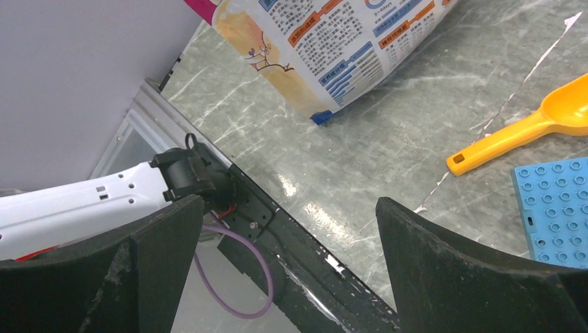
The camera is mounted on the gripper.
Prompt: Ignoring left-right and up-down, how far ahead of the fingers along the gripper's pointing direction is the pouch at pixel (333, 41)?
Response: 21.1 cm.

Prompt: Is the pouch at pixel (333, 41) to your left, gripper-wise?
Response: Nope.

